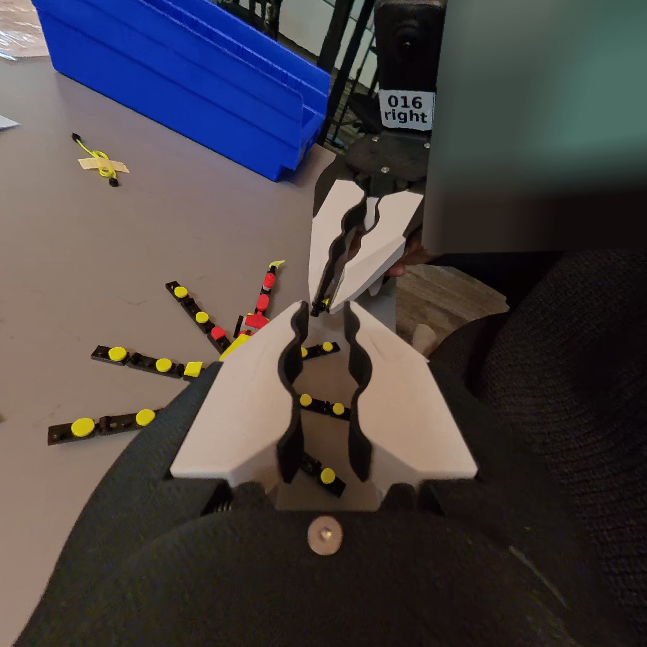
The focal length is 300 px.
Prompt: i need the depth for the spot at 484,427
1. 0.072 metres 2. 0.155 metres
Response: 1.

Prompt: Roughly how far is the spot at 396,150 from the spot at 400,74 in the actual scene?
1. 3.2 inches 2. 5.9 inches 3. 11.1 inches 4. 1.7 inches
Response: 4.

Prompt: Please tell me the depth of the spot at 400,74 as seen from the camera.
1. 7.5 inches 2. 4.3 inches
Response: 1.

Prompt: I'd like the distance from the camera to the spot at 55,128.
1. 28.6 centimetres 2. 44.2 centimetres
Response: 1.

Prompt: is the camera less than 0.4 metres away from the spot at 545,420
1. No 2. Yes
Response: 2.

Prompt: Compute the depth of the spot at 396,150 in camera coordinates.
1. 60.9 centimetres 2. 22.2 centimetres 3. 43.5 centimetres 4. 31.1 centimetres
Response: 2.

